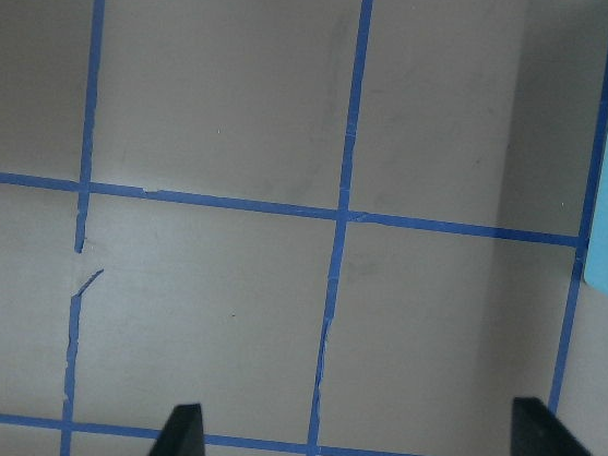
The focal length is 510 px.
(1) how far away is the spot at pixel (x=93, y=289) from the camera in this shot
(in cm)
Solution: approx. 49.7 cm
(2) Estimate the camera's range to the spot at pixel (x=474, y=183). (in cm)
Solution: approx. 48.6 cm
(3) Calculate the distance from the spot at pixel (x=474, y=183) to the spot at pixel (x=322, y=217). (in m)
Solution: approx. 0.150 m
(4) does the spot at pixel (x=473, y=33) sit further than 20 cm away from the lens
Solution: yes
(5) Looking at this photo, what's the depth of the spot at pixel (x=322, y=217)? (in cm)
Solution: approx. 49.0 cm
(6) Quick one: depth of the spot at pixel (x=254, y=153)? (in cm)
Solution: approx. 48.3 cm
